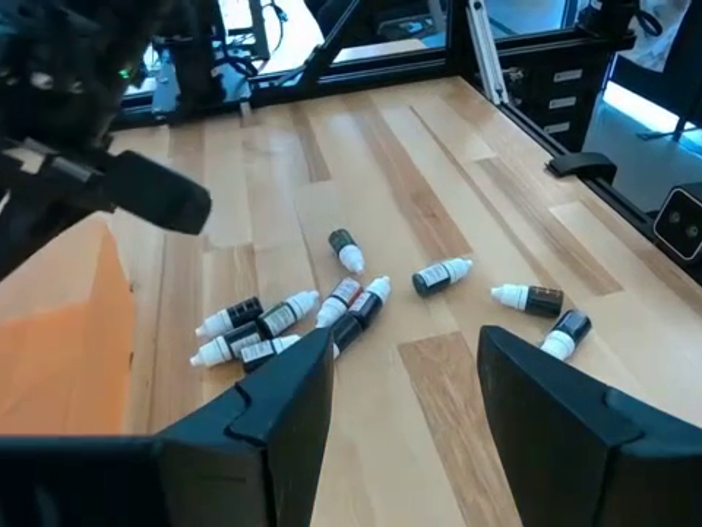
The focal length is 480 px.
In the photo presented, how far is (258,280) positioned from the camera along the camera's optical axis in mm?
385

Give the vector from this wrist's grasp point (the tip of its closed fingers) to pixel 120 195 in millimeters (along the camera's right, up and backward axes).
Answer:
(-119, 51, -112)

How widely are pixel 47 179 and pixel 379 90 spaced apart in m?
0.519

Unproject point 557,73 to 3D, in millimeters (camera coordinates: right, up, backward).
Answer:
(317, 290, -714)

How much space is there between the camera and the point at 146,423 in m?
0.294

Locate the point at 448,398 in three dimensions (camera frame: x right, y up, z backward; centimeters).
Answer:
(6.0, -8.3, -28.9)

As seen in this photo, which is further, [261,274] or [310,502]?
[261,274]

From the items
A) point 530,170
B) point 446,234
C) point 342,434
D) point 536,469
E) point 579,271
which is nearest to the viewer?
point 536,469

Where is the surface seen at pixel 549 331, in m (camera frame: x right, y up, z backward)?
(0.131, -0.045, -0.308)

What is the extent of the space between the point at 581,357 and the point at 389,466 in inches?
5.71

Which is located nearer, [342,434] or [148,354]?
[342,434]

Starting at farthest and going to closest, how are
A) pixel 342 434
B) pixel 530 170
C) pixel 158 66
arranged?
pixel 158 66, pixel 530 170, pixel 342 434

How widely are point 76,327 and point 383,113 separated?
0.423 m

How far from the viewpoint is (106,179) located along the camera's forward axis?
0.221m

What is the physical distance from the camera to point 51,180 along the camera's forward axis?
22.3 centimetres

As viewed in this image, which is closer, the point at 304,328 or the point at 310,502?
the point at 310,502

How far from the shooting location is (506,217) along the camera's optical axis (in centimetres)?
42.2

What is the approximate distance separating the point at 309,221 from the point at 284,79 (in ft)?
0.993

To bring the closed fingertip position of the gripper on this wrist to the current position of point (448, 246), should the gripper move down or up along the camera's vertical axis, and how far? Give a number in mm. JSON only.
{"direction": "up", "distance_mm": 34}

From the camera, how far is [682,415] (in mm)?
267

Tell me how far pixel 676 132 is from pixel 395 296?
2.672 metres

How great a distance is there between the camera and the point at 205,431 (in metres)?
0.061

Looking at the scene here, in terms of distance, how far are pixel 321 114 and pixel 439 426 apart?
1.501 feet

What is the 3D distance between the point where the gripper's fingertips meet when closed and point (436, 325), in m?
0.231

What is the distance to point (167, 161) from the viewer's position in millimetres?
549

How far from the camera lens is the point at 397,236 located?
1.359 feet

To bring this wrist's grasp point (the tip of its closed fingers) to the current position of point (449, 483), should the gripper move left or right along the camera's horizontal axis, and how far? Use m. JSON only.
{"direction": "right", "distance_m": 0.039}
